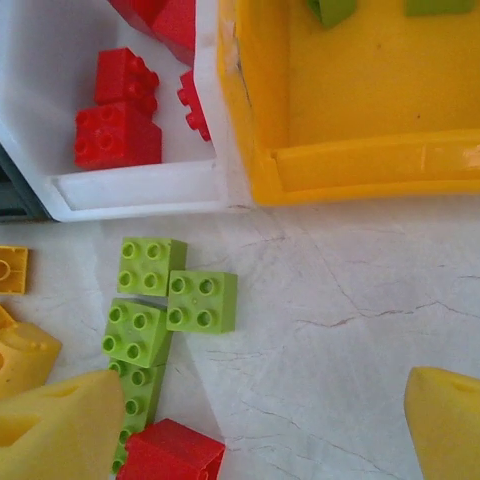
Q1. Where, left or right, would the red lego at pixel column 117, row 137 be in a top-bottom flipped copy of the picture?
(A) right (B) left
A1. (B) left

Q2. After turning the picture upside down, would the green lego at pixel column 202, row 302 end up nearer the top edge than the red lego at pixel column 117, row 137?
(A) no (B) yes
A2. (B) yes

Q3. Suppose a bug flipped the camera feed horizontally. Would the red lego at pixel column 117, row 137 then show up to the left or right of the green lego at pixel column 202, row 302?
(A) right (B) left
A3. (A) right

Q4. Which side of the image has the white bin at pixel column 46, row 42 in it, right or left?
(A) left (B) right
A4. (A) left

Q5. If the robot collected items in top-down order as shown in the photo, which of the green lego at pixel column 202, row 302 or the red lego at pixel column 117, row 137 would be collected later?
(A) the red lego (B) the green lego
A5. (B) the green lego

